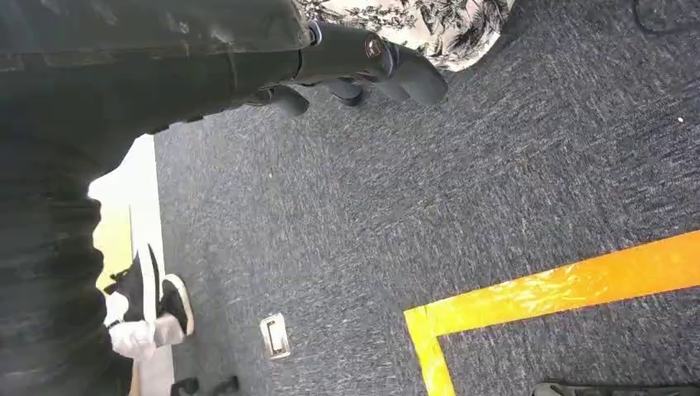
Checking: how far is point [182, 217] from my camera right now? (in cm)
approx. 127.4 cm
From this vantage point, how far off is point [145, 261]? (in cm)
approx. 116.5 cm
How far does point [317, 294] sit from point [182, 217]? (in cm)
approx. 73.0 cm
